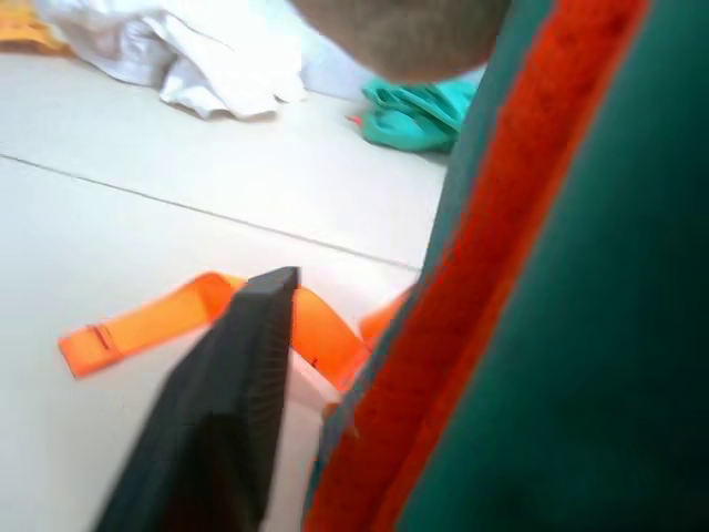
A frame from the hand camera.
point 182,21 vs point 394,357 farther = point 182,21
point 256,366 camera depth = 7.0 cm
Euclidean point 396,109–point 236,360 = 38.7 cm
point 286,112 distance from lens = 43.0 cm
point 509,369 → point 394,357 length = 1.7 cm
